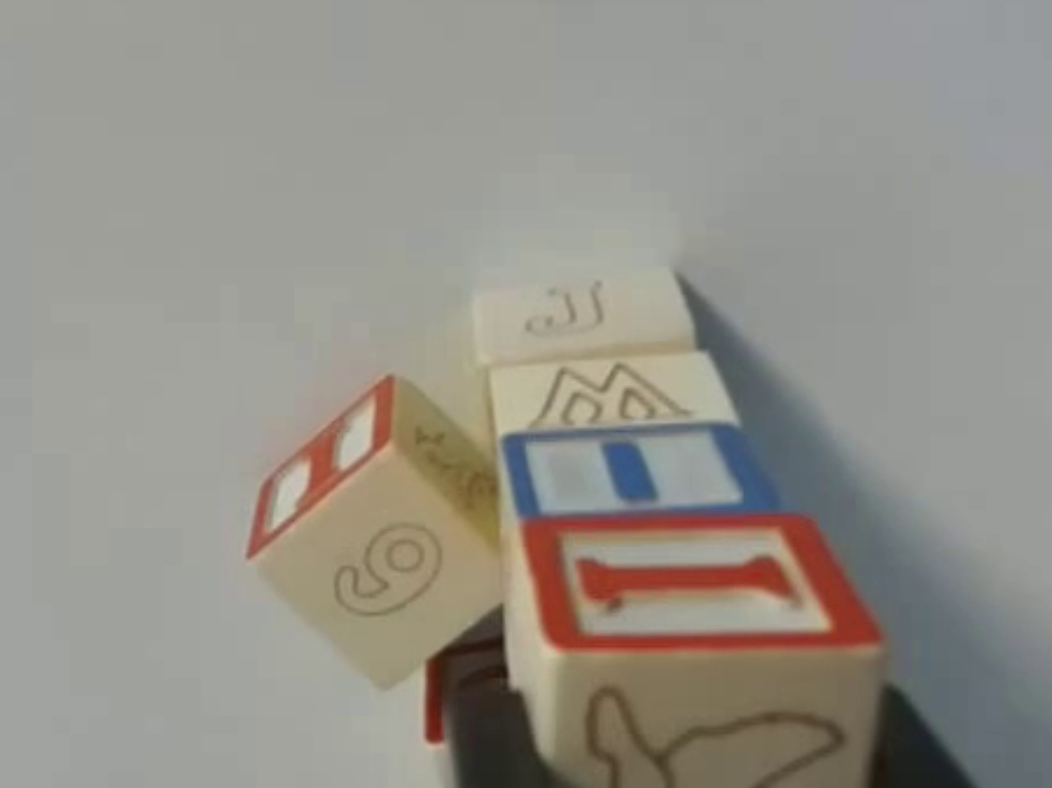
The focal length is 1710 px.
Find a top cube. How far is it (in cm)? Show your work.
Position in the image: (592, 319)
Endpoints: (476, 328), (685, 307)
Span in pixels = √((685 - 476)² + (328 - 307)²) = 210 px
Actual span ≈ 2.9 cm
Distance = focal length × actual span / span in pixels = 1710 × 2.9 / 210 = 23.6 cm
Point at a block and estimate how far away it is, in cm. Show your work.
Position in the image: (375, 557)
Endpoints: (309, 443), (468, 627)
Span in pixels = √((468 - 309)² + (627 - 443)²) = 243 px
Actual span ≈ 3.7 cm
Distance = focal length × actual span / span in pixels = 1710 × 3.7 / 243 = 26.0 cm
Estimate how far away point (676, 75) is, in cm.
24.3
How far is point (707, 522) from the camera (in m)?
0.18
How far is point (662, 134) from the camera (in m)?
0.25
